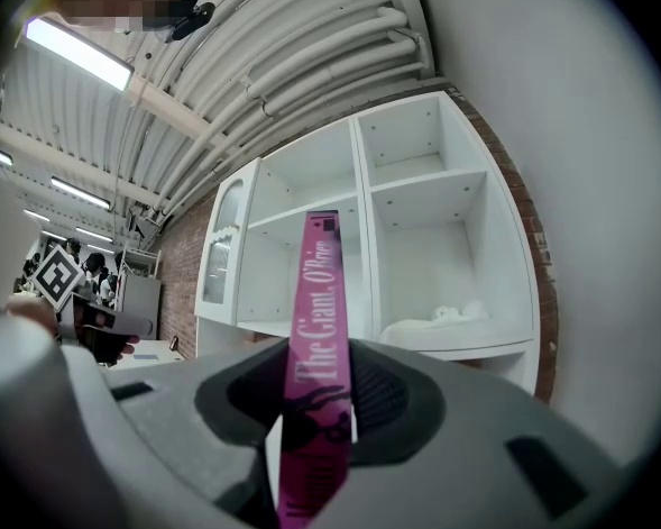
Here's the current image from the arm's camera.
### Work out how far point (337, 352) is from the camera's viewpoint. (in m)
0.090 metres.

### How far is point (374, 265) from me, looking through this camera, in m?
0.316 metres.

### Depth of point (229, 211) from the viewer, in m?
0.601 metres.

### which of point (329, 340) and point (469, 331) does the camera see from farther away
Point (469, 331).

### What's the spatial distance between point (374, 265) and point (469, 331), in m?
0.205 metres.

### Please estimate how far point (329, 340) lies from point (468, 290). (in m)
0.512 metres.

